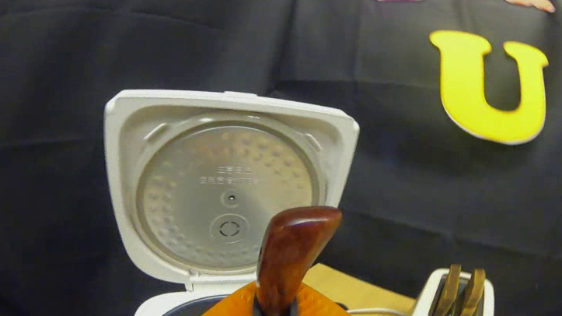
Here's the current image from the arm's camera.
**Depth order question: does point (88, 278) come after point (115, 128) going away from the camera? True or false?**
true

**Depth check: which is nearer the camera, point (274, 72) or the open lid seen at (228, 182)?**
the open lid seen at (228, 182)

**What's the camera depth reading for point (205, 191)? Round it.**
22cm

**Which is farther from the spot the photo was taken from, point (333, 283) or point (162, 208)?**
point (333, 283)

**Estimate how far from the lens point (291, 233) is. Round it.**
9cm

